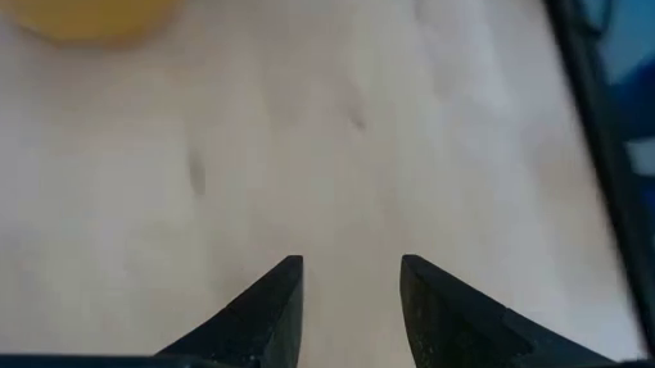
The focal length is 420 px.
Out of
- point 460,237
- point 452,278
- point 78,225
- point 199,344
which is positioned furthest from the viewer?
point 460,237

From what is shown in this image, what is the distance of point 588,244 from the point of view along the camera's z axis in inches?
9.53

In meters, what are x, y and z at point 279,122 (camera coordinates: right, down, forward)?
(-0.025, -0.031, 0.212)

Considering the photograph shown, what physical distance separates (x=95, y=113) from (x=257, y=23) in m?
0.09

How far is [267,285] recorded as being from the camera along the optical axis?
8.3 centimetres

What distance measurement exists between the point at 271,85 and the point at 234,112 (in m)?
0.02

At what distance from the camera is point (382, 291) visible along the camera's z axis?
0.679 feet

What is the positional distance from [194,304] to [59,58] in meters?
0.13

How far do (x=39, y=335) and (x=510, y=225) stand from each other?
236mm

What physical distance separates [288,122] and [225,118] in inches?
1.24

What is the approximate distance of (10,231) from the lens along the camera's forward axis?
0.569 ft

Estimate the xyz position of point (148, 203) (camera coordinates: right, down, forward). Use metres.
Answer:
(-0.083, 0.009, 0.189)

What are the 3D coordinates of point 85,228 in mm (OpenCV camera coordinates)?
(-109, 20, 181)

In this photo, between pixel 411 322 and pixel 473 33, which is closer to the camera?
pixel 411 322

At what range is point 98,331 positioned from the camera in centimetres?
17.4

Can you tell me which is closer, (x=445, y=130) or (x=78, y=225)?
(x=78, y=225)

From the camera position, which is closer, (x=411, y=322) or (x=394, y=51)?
(x=411, y=322)

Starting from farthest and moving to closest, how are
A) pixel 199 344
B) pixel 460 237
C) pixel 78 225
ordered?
1. pixel 460 237
2. pixel 78 225
3. pixel 199 344

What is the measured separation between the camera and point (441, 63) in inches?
9.51

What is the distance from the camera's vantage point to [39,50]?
7.56 inches

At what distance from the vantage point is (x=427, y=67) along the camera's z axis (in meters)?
0.24

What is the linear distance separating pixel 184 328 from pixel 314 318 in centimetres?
6.0

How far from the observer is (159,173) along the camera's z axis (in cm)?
19.3
